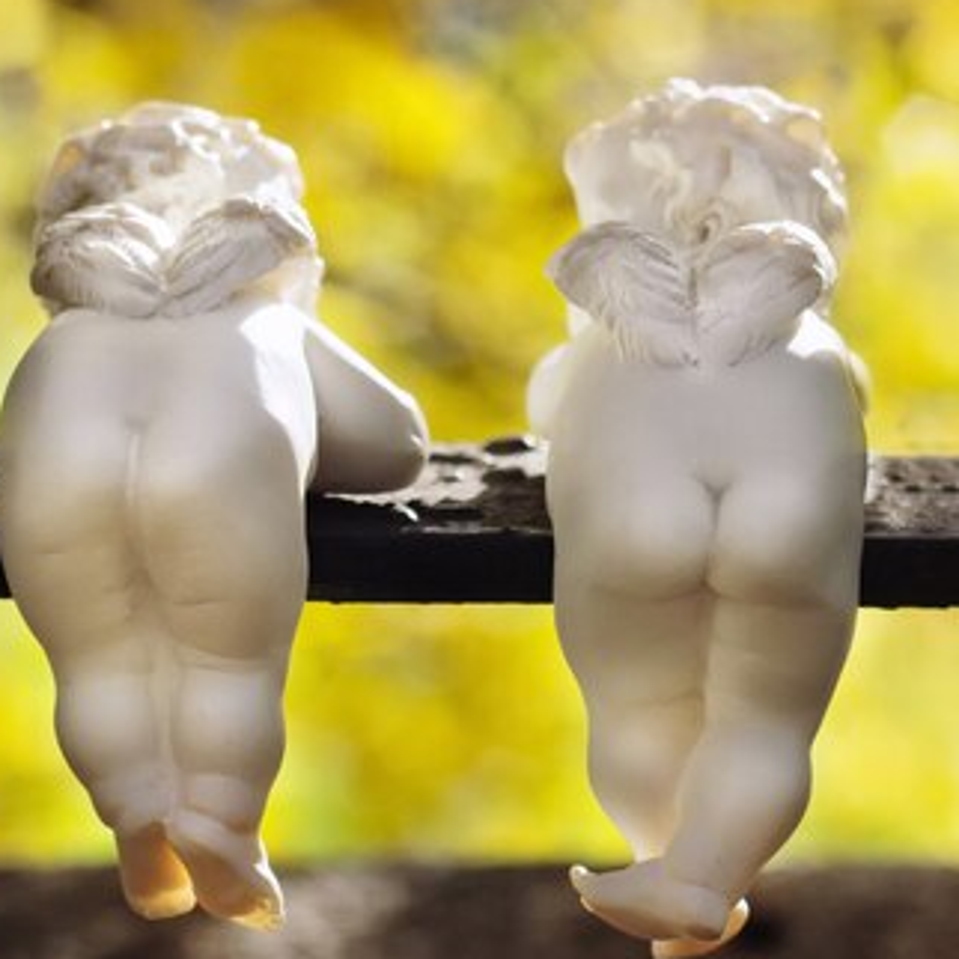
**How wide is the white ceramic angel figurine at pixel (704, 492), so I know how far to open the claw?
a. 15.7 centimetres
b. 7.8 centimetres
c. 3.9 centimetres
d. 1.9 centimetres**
c.

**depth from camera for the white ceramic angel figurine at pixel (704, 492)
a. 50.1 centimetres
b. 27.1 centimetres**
a.

